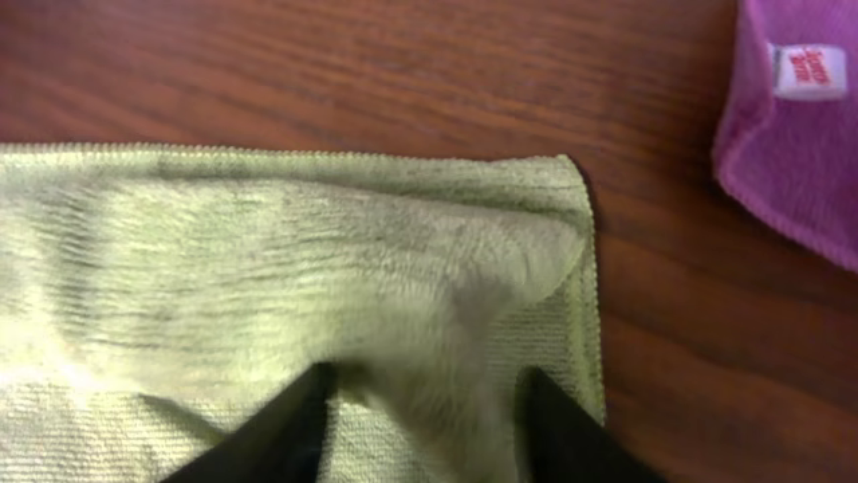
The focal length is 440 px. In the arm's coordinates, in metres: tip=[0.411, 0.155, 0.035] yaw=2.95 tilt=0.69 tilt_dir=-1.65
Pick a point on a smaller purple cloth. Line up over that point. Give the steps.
Smaller purple cloth: at (787, 140)
Spot straight below the gripper: (433, 389)
Offset right in the picture ≈ 0.106 m
Offset up in the picture ≈ 0.073 m
Picture right, in the arm's axes = (cos(yaw), sin(yaw)) = (cos(2.95), sin(2.95)) = (-0.982, 0.190)
Picture up, in the arm's axes = (-sin(yaw), cos(yaw)) = (-0.190, -0.982)
Move = offset right × picture right + offset up × picture up = 0.106 × (-0.982, 0.190) + 0.073 × (-0.190, -0.982) = (-0.118, -0.052) m
Target = tip + move = (0.411, 0.155) + (-0.118, -0.052) = (0.293, 0.103) m
Distance to move = √((-0.118)² + (-0.052)²) = 0.129 m
Lined up before the move (within 0.02 m)? 0.129 ≥ 0.02, so no
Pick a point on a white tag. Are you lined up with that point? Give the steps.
White tag: at (809, 65)
Spot straight below the gripper: (433, 389)
Offset right in the picture ≈ 0.111 m
Offset up in the picture ≈ 0.093 m
Picture right, in the arm's axes = (cos(yaw), sin(yaw)) = (cos(2.95), sin(2.95)) = (-0.982, 0.190)
Picture up, in the arm's axes = (-sin(yaw), cos(yaw)) = (-0.190, -0.982)
Move = offset right × picture right + offset up × picture up = 0.111 × (-0.982, 0.190) + 0.093 × (-0.190, -0.982) = (-0.127, -0.070) m
Target = tip + move = (0.411, 0.155) + (-0.127, -0.070) = (0.284, 0.085) m
Distance to move = √((-0.127)² + (-0.070)²) = 0.145 m
Lined up (within 0.02 m)? 0.145 ≥ 0.02, so no
